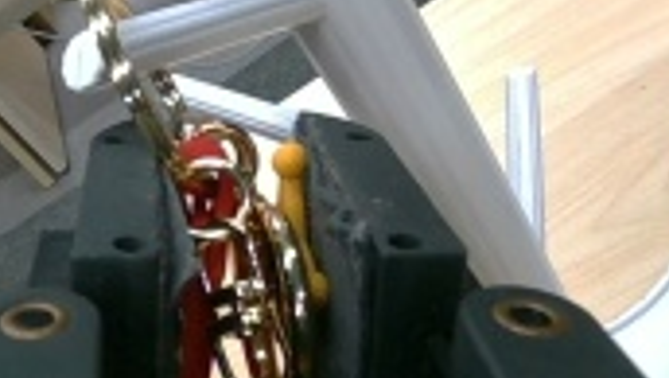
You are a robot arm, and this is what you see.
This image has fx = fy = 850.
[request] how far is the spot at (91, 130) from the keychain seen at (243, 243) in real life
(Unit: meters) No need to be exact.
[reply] 1.76
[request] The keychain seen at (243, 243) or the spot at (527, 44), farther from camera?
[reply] spot at (527, 44)
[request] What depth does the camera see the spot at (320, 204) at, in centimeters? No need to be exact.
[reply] 10
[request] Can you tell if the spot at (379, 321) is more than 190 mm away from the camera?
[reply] no
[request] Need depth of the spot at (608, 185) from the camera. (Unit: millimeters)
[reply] 324
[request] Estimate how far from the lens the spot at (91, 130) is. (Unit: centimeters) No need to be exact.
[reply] 178
